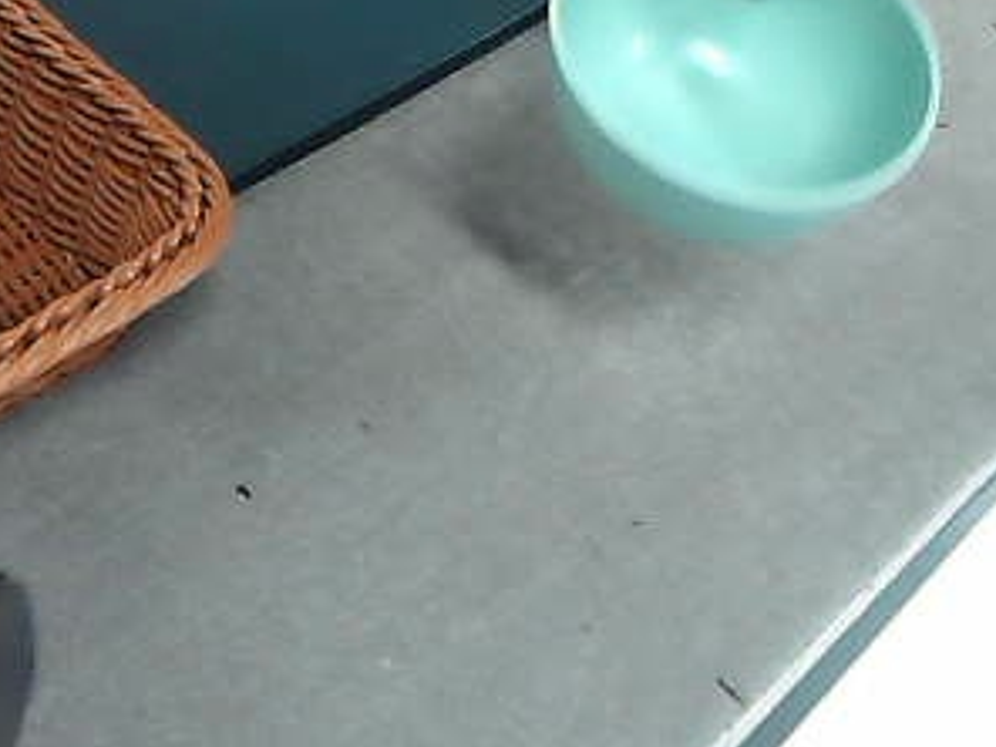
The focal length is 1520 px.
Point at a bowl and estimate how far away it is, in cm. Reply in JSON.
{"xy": [738, 112], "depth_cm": 53.9}
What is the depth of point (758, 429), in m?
0.512
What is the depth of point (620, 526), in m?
0.480
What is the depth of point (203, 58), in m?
0.579
